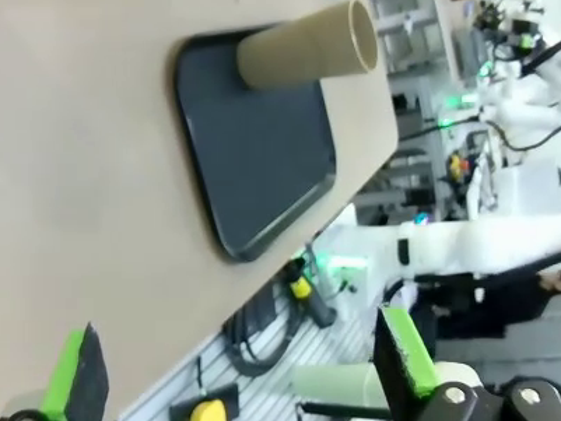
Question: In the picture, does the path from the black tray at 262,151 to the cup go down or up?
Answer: Up.

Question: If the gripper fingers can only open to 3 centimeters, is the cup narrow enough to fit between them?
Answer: No.

